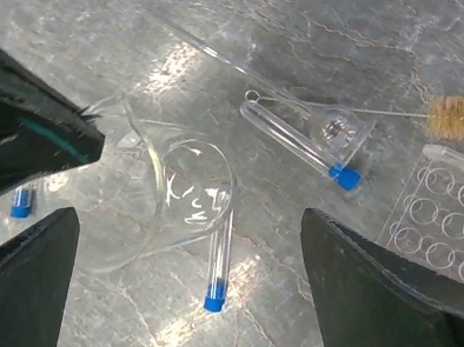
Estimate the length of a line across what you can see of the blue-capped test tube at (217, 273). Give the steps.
True span ≈ 6.5 cm
Endpoints: (213, 312), (224, 215)
Apparent span = √((224 − 213)² + (312 − 215)²) = 98 px
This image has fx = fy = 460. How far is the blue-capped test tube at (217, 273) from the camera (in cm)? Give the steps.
Depth = focal length × true span / apparent span = 460 × 6.5 / 98 = 30.5 cm
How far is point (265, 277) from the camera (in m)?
0.312
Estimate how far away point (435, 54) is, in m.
0.283
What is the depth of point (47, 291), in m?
0.116
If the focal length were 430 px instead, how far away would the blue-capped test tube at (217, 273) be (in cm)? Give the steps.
Depth = focal length × true span / apparent span = 430 × 6.5 / 98 = 28.5 cm
